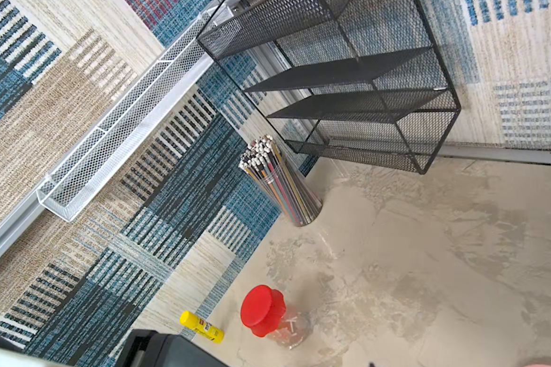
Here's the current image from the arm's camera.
- For a two-finger grasp, how wide is the red lid?
(1) 4.0 cm
(2) 6.9 cm
(3) 2.3 cm
- (2)
- What depth does the camera see the red lid at?
(1) 48.8 cm
(2) 105.5 cm
(3) 71.8 cm
(4) 155.1 cm
- (1)
- If I'm looking through this camera, how far away is the yellow glue stick?
(1) 19.0 cm
(2) 109.5 cm
(3) 61.1 cm
(4) 34.0 cm
- (3)
